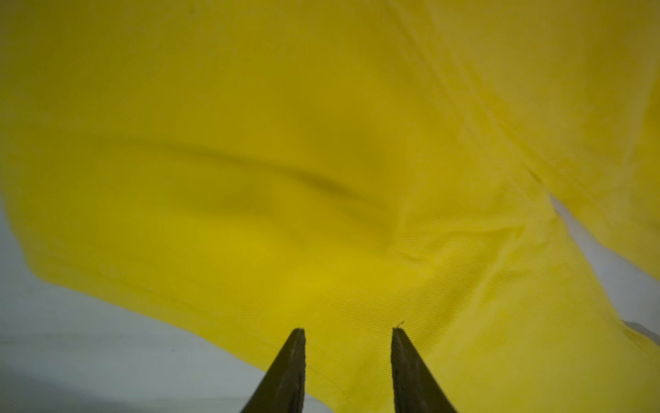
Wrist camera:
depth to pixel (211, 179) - 12 cm.
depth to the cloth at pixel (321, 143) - 12 cm.
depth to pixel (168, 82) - 10 cm.
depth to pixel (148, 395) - 15 cm.
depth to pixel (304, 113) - 11 cm.
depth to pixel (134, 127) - 10 cm.
